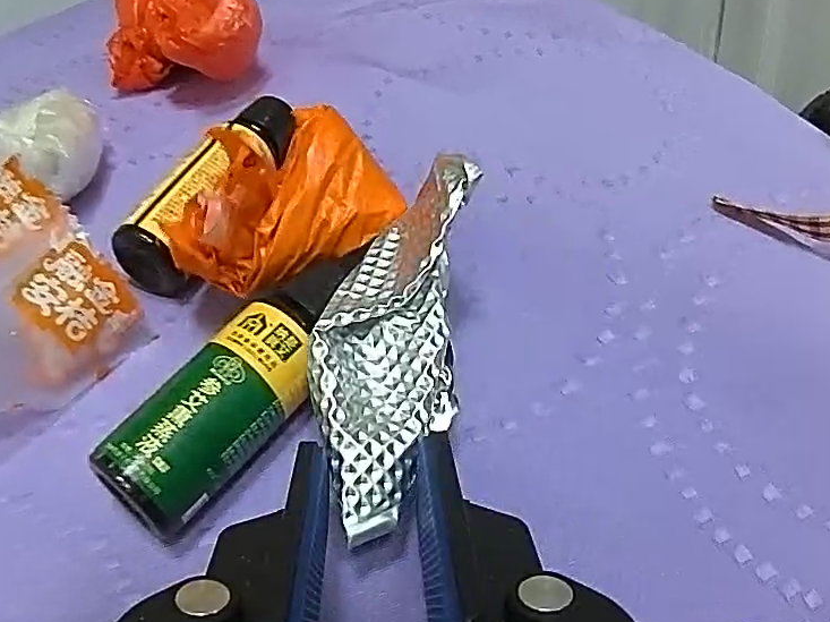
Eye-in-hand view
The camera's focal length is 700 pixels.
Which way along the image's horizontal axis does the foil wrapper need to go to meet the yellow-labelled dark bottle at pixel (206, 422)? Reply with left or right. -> Left.
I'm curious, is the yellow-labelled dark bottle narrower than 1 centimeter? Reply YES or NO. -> NO.
